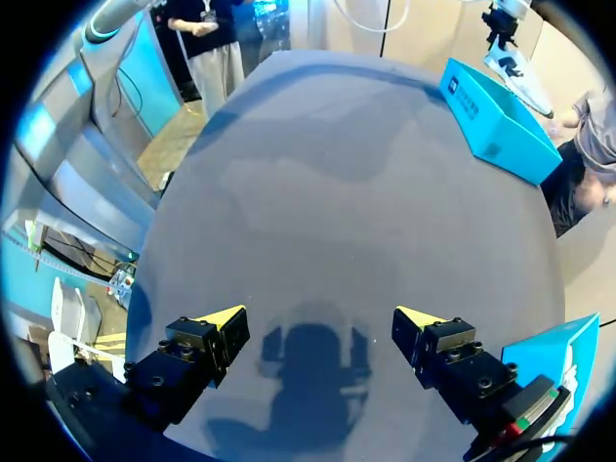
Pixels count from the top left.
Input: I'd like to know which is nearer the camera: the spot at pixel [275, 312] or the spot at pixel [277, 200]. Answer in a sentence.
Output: The spot at pixel [275, 312] is closest.
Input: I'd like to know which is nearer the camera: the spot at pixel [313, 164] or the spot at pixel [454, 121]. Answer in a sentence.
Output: The spot at pixel [313, 164] is closest.
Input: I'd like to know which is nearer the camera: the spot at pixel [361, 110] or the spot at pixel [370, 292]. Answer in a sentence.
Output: The spot at pixel [370, 292] is closest.
